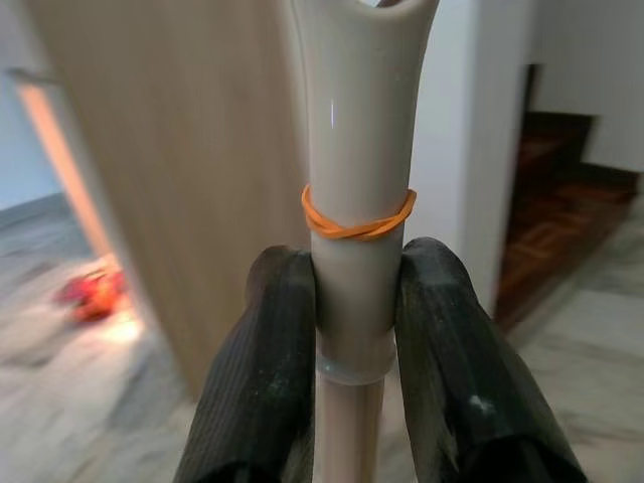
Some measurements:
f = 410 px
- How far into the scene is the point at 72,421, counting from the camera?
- ~104.5 centimetres
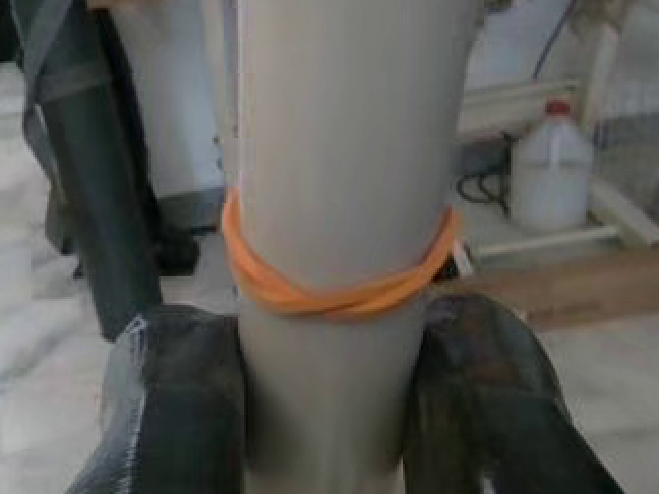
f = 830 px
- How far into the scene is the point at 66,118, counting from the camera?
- ~119.4 centimetres
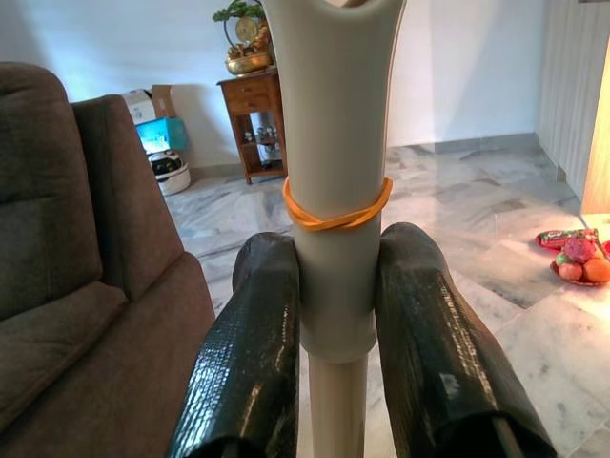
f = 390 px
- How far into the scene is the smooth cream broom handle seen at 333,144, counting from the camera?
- ~7.1 centimetres
